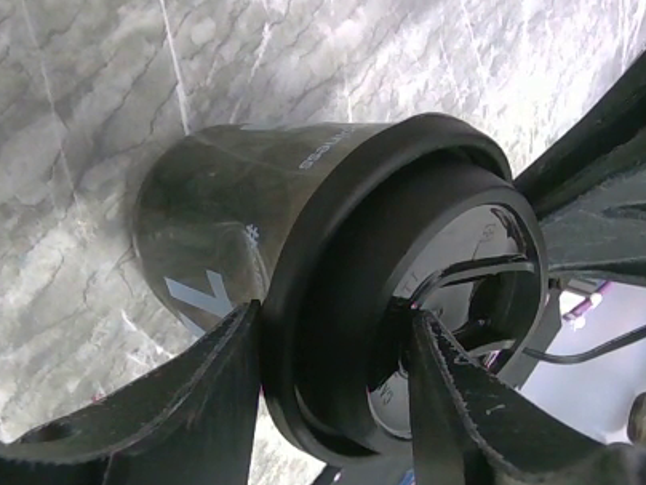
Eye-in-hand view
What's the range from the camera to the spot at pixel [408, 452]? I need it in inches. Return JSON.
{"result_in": 5.9}
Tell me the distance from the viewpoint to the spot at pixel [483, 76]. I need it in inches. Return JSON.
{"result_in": 12.7}
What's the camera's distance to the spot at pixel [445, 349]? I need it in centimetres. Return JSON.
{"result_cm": 11.1}
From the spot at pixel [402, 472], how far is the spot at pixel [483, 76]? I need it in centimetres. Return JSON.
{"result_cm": 22.8}
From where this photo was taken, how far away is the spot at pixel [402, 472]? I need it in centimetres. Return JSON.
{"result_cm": 36.2}
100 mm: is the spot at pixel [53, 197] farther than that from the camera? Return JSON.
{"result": true}
